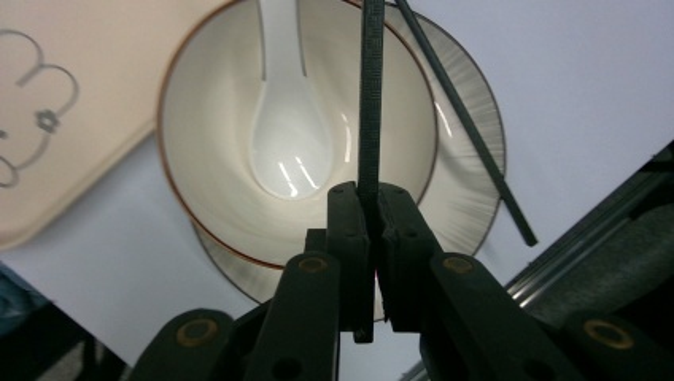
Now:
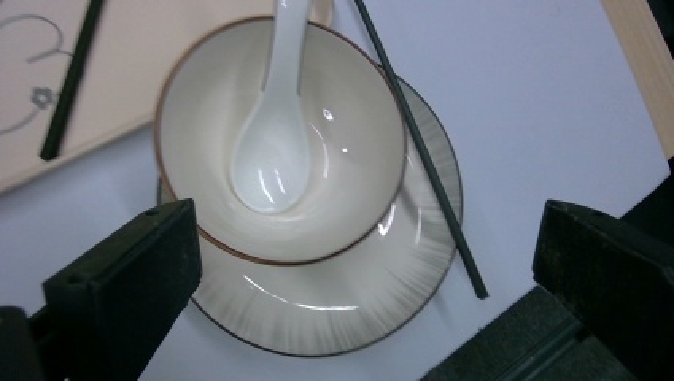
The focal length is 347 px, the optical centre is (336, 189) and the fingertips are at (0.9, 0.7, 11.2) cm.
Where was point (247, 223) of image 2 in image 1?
[274, 212]
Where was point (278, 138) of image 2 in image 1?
[293, 120]
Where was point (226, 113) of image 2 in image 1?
[232, 101]
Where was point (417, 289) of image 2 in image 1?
[463, 245]
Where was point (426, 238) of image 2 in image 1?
[467, 190]
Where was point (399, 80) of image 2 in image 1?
[419, 17]
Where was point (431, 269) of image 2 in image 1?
[476, 222]
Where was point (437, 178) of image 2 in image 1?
[472, 124]
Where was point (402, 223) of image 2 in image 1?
[442, 178]
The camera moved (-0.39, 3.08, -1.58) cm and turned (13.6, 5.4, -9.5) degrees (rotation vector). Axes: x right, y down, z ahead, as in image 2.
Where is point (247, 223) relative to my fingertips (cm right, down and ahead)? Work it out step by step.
In image 1: (274, 212)
Lens distortion: small
Without the rotation = (274, 212) rotated by (-13.6, -5.4, 9.5) degrees = (226, 285)
Parallax in y = 285 - 223 = 62 px
Pixels from centre = 285 - 189 = 96 px
Depth = (focal length · move down - pixels from centre · move ahead) / parallax = (347 · 3.08 - 96 · (-1.58)) / 62 = (1068.76 - (-151.68)) / 62 = 1220.44 / 62 = 19.7 cm
Right of the camera = (x - centre x) · depth / focal length = (247 - 336) · 19.7 / 347 = -5.1 cm
Down from the camera = (y - centre y) · depth / focal length = (223 - 189) · 19.7 / 347 = 1.9 cm
From the fingertips = (right, down, depth) - fingertips = (-5.1, 1.9, 19.7) - (0.9, 0.7, 11.2) = (-6.0, 1.2, 8.5) cm
Between the fingers? no
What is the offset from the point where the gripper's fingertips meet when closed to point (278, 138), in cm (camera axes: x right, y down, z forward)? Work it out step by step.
In image 1: (293, 120)
Lens distortion: small
Without the rotation = (293, 120) rotated by (-13.6, -5.4, 9.5) degrees = (266, 194)
Parallax in y = 194 - 138 = 56 px
Pixels from centre = 194 - 189 = 5 px
Depth = (focal length · move down - pixels from centre · move ahead) / parallax = (347 · 3.08 - 5 · (-1.58)) / 56 = (1068.76 - (-7.9)) / 56 = 1076.66 / 56 = 19.2 cm
Right of the camera = (x - centre x) · depth / focal length = (278 - 336) · 19.2 / 347 = -3.2 cm
Down from the camera = (y - centre y) · depth / focal length = (138 - 189) · 19.2 / 347 = -2.8 cm
From the fingertips = (right, down, depth) - fingertips = (-3.2, -2.8, 19.2) - (0.9, 0.7, 11.2) = (-4.1, -3.5, 8.0) cm
Between the fingers? no
